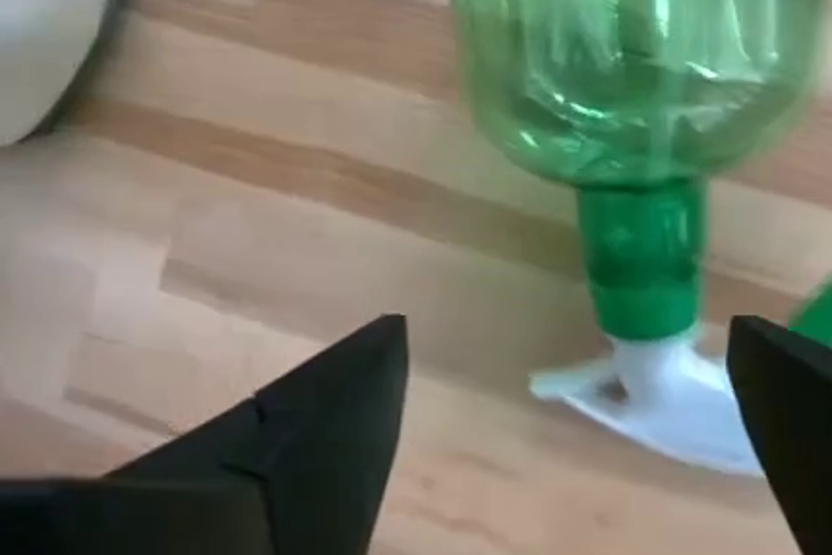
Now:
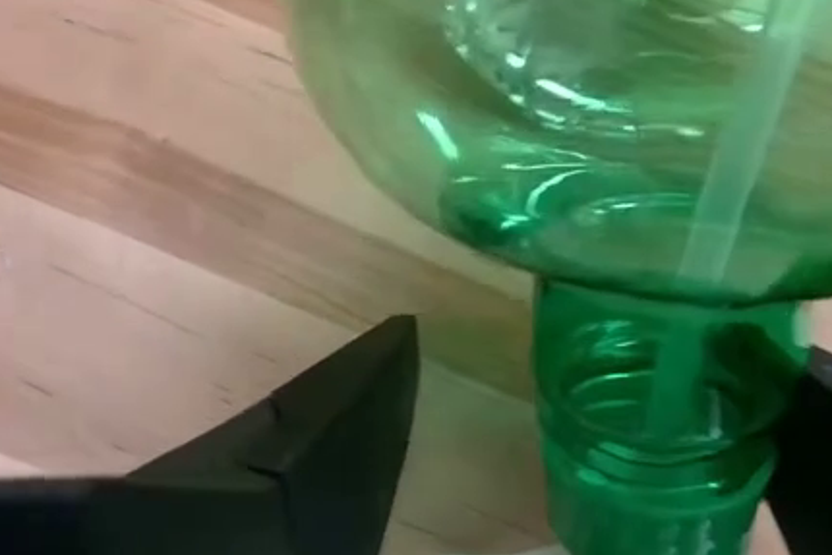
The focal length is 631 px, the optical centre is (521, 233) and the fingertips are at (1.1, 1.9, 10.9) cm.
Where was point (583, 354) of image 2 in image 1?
[607, 221]
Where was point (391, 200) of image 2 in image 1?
[518, 167]
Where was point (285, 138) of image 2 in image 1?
[425, 148]
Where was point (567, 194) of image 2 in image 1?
[591, 158]
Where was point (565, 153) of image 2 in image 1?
[587, 141]
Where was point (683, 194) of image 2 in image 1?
[647, 158]
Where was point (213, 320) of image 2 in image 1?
[402, 252]
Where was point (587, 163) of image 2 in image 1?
[597, 145]
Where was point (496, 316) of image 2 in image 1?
[555, 234]
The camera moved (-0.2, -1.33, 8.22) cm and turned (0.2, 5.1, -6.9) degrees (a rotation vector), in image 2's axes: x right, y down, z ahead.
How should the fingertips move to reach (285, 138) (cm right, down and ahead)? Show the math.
Same point in image 1: (425, 148)
Lens distortion: small
Without the rotation = (425, 148) rotated by (-0.2, -5.1, 6.9) degrees = (378, 134)
Disparity in x = 378 - 285 = 93 px
Pixels from centre = 378 - 521 = -143 px
Depth = (focal length * move right - pixels from centre * move ahead) / disparity = (631 * (-0.2) - (-143) * 8.22) / 93 = (-126.2 - (-1175.46)) / 93 = 1049.26 / 93 = 11.3 cm
Right of the camera = (x - centre x) * depth / focal length = (285 - 521) * 11.3 / 631 = -4.2 cm
Down from the camera = (y - centre y) * depth / focal length = (138 - 233) * 11.3 / 631 = -1.7 cm
Offset = (right, down, depth) - fingertips = (-4.2, -1.7, 11.3) - (1.1, 1.9, 10.9) = (-5.3, -3.6, 0.4) cm
Would closing now pinch that exact spot? no
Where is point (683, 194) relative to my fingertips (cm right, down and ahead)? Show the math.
Same point in image 1: (647, 158)
Lens distortion: small
Without the rotation = (647, 158) rotated by (-0.2, -5.1, 6.9) degrees = (597, 173)
Disparity in x = 597 - 683 = -86 px
Pixels from centre = 597 - 521 = 76 px
Depth = (focal length * move right - pixels from centre * move ahead) / disparity = (631 * (-0.2) - 76 * 8.22) / (-86) = (-126.2 - 624.72) / (-86) = -750.92 / (-86) = 8.7 cm
Right of the camera = (x - centre x) * depth / focal length = (683 - 521) * 8.7 / 631 = 2.2 cm
Down from the camera = (y - centre y) * depth / focal length = (194 - 233) * 8.7 / 631 = -0.5 cm
Offset = (right, down, depth) - fingertips = (2.2, -0.5, 8.7) - (1.1, 1.9, 10.9) = (1.1, -2.4, -2.2) cm
Would closing now pinch that exact spot? no
